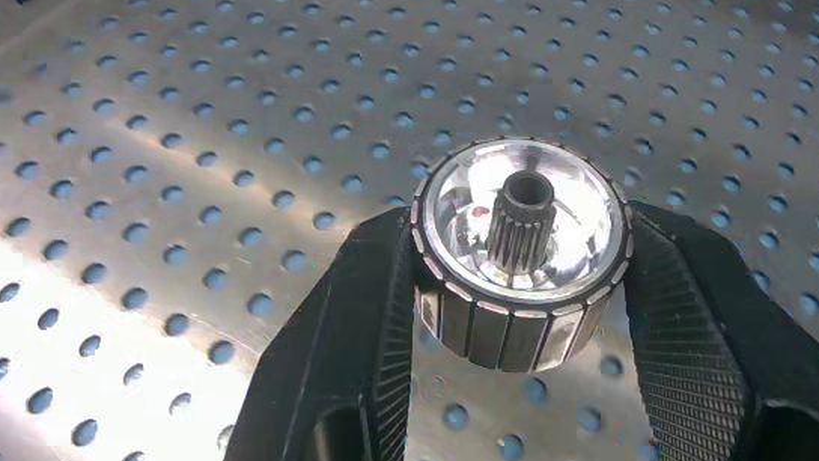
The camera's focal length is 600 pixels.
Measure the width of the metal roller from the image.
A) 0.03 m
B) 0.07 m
A
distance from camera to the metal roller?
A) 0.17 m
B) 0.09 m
B
